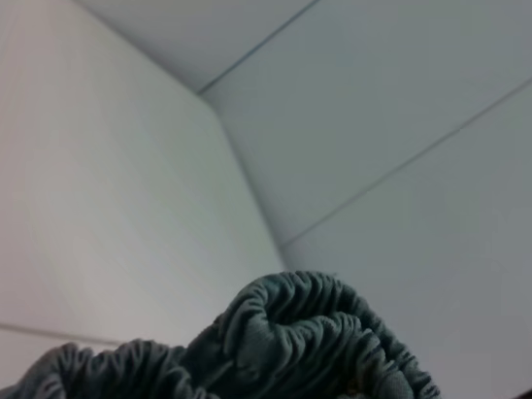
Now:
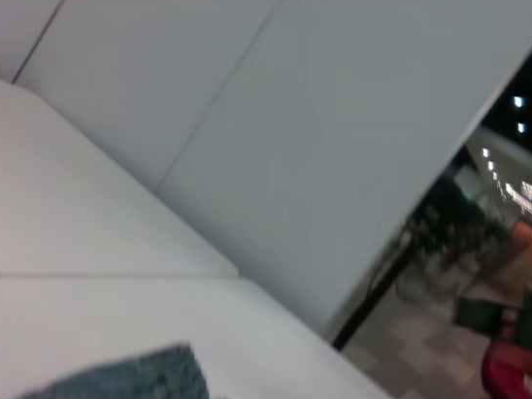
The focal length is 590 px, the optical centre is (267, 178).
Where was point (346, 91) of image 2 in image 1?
[509, 241]
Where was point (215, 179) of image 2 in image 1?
[342, 263]
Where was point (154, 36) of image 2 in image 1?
[340, 103]
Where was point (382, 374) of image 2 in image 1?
out of view
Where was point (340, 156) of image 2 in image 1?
[476, 303]
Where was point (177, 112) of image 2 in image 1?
[331, 183]
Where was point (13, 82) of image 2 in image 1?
[198, 93]
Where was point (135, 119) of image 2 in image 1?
[290, 173]
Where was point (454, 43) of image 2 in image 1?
out of view
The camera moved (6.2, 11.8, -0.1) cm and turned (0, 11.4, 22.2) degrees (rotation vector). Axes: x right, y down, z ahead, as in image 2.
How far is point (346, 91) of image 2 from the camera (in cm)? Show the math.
In image 1: (509, 241)
Lens distortion: small
Without the rotation = (509, 241) rotated by (0, -11.4, -22.2) degrees = (389, 169)
Disparity in y = 169 - 91 = 78 px
Pixels from centre = 169 - 178 = -9 px
Depth = (focal length · move down - pixels from centre · move ahead) / disparity = (590 · 11.8 - (-9) · (-0.1)) / 78 = (6962 - 0.9) / 78 = 6961.1 / 78 = 89.2 cm
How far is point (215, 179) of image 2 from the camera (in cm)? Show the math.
In image 1: (342, 263)
Lens distortion: small
Without the rotation = (342, 263) rotated by (0, -11.4, -22.2) degrees = (253, 250)
Disparity in y = 250 - 179 = 71 px
Pixels from centre = 250 - 178 = 72 px
Depth = (focal length · move down - pixels from centre · move ahead) / disparity = (590 · 11.8 - 72 · (-0.1)) / 71 = (6962 - (-7.2)) / 71 = 6969.2 / 71 = 98.2 cm
